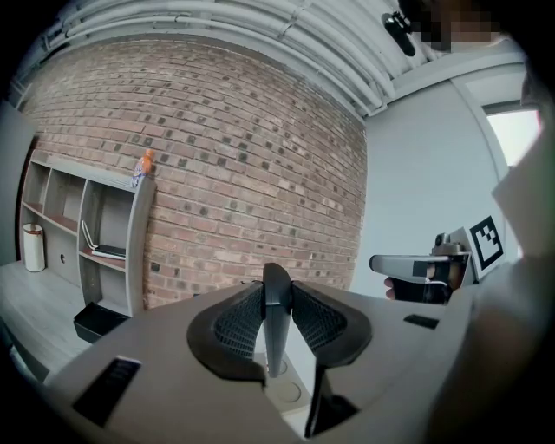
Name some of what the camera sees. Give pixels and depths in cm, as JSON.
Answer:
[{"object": "slim dark remote control", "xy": [276, 312], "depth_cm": 9.5}]

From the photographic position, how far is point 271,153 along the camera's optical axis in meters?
0.64

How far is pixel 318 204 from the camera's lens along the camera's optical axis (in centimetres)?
78.2

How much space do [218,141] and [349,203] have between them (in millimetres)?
930

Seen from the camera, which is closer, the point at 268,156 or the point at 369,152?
the point at 268,156

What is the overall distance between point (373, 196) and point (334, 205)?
1.532ft

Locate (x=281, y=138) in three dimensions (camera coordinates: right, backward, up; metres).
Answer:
(0.022, -0.662, 0.459)

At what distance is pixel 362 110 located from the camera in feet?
3.32

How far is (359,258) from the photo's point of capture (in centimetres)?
96.6

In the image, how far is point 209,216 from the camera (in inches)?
20.64

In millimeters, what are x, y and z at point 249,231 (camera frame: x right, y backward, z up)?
(-131, -602, -50)

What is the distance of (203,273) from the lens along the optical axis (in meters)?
0.51

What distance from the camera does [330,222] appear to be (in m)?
0.83

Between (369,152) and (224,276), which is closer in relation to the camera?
(224,276)

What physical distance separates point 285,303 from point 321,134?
3.309 ft

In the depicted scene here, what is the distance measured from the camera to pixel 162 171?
42.9 cm

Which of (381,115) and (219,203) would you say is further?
(381,115)

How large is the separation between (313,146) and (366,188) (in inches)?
25.95
